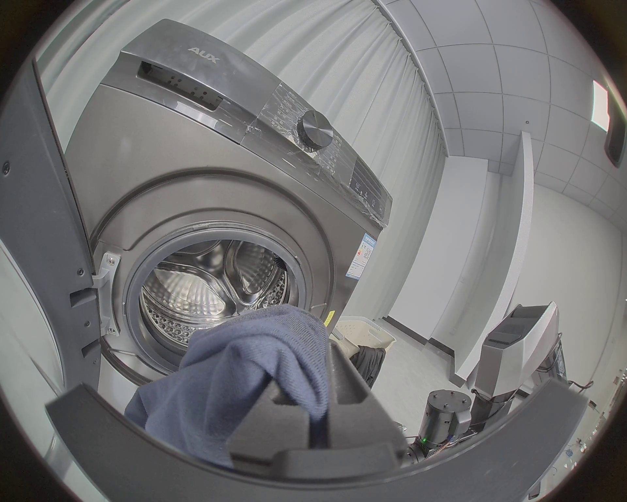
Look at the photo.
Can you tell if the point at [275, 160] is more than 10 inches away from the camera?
No.
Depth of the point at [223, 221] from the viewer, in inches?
The point at [223, 221] sits about 8.2 inches away.
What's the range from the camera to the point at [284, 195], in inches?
Depth: 9.6 inches.
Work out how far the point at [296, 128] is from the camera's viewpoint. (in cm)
20.7 centimetres.
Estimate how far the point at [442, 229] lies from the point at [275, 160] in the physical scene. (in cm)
I get 254.2 centimetres.
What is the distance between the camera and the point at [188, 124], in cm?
13.6 centimetres, roughly.
